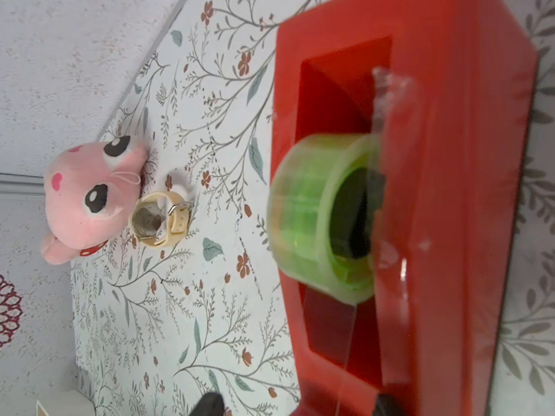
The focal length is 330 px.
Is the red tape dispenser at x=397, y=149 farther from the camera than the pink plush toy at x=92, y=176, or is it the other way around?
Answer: The pink plush toy, by depth.
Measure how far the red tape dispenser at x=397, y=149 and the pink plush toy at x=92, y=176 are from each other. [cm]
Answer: 34 cm
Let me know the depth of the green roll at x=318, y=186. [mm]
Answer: 75 mm, roughly.
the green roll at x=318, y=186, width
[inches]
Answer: roughly 1 in
